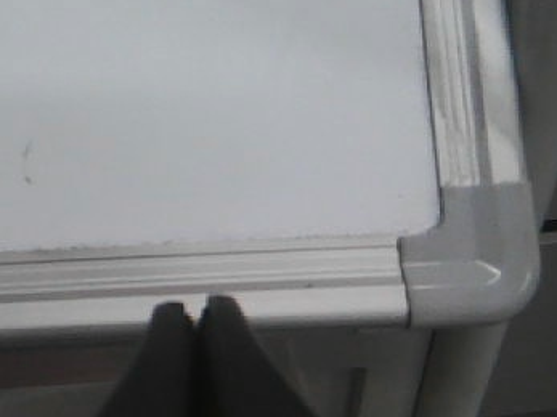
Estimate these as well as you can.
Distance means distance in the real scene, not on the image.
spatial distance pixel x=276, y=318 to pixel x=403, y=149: 5.1 cm
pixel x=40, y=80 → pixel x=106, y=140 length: 2.2 cm
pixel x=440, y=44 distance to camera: 19.3 cm
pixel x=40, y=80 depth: 18.3 cm
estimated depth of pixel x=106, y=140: 18.4 cm
